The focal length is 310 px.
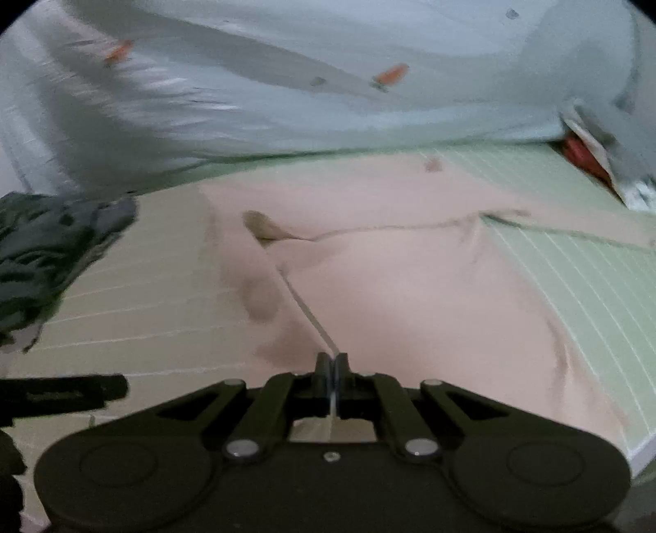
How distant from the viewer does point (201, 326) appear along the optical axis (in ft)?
0.884

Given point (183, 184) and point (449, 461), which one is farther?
point (183, 184)

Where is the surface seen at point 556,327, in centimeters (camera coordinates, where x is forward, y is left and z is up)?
(22.9, -20.8, -3.7)

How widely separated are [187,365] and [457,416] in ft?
0.783

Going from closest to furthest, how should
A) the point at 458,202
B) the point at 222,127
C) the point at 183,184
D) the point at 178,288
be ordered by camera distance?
the point at 178,288 < the point at 458,202 < the point at 222,127 < the point at 183,184

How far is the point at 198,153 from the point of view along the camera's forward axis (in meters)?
0.482

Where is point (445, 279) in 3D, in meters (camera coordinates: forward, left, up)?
(0.272, -0.104, 0.009)

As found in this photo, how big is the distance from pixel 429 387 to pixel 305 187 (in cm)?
39.0

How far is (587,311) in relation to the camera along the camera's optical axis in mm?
232

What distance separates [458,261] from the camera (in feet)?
0.953

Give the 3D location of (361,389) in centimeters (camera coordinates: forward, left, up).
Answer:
(9.4, -0.9, -3.2)

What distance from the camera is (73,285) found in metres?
0.340

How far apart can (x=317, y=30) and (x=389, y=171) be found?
0.252m

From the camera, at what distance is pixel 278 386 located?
0.087 meters

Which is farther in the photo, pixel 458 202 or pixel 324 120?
pixel 324 120

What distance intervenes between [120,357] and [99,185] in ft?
1.641

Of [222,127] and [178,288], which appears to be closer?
[178,288]

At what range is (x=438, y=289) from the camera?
0.264 metres

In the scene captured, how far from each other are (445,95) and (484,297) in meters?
0.398

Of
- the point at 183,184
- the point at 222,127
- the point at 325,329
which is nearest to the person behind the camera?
the point at 325,329

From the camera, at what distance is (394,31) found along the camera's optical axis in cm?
33.3

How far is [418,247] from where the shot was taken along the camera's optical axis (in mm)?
304

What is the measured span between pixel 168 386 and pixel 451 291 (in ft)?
0.863
